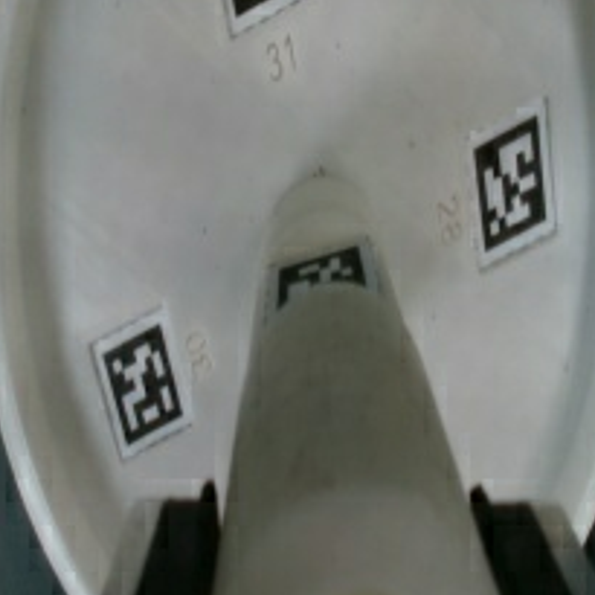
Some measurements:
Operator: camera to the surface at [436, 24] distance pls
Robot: ~0.130 m
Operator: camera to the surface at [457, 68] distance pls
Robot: ~0.132 m
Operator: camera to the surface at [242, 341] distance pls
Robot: ~0.149 m
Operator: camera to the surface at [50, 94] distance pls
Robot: ~0.132 m
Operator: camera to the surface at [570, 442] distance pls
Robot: ~0.154 m
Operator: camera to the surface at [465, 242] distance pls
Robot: ~0.143 m
